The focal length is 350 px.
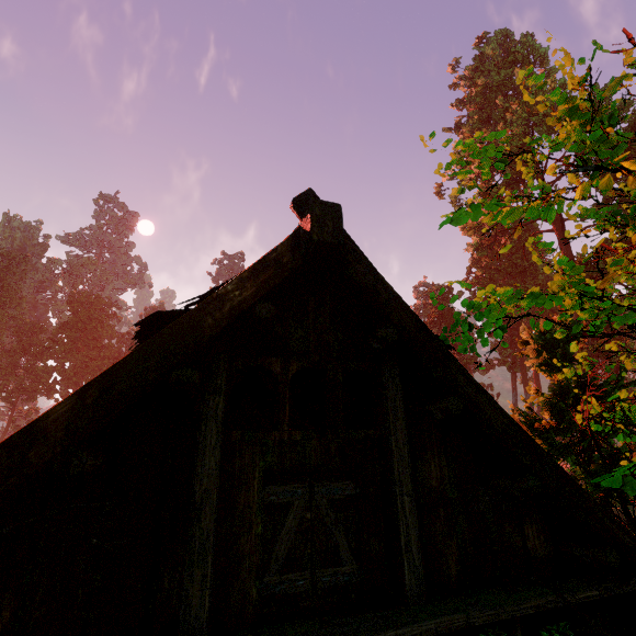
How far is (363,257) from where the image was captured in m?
4.16

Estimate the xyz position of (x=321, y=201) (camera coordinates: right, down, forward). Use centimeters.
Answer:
(5, -130, 392)

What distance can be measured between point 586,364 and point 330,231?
20.2 feet

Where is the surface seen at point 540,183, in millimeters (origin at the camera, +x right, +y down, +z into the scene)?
(3374, -2035, 5280)

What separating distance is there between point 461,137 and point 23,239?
281ft

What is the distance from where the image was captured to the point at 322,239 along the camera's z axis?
3743mm

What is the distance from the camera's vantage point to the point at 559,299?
16.2 feet

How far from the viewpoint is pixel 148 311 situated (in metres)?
65.0

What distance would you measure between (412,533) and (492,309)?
2455 mm

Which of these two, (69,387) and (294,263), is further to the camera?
(69,387)

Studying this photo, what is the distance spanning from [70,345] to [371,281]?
5976cm

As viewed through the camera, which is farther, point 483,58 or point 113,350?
point 113,350

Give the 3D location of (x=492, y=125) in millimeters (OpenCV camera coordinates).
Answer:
(21553, -23637, 43007)

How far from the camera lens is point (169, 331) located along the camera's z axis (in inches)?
127

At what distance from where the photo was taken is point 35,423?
8.79ft

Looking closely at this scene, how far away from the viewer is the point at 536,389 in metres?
11.1

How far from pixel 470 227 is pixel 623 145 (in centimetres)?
4235

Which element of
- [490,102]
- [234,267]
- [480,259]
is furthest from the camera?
[234,267]

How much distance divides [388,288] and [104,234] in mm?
88243

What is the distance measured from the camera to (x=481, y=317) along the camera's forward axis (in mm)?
3069

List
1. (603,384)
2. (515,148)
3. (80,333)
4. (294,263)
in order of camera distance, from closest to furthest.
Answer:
1. (294,263)
2. (603,384)
3. (515,148)
4. (80,333)

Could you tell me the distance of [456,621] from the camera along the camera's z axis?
310 centimetres

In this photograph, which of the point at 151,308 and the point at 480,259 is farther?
the point at 151,308
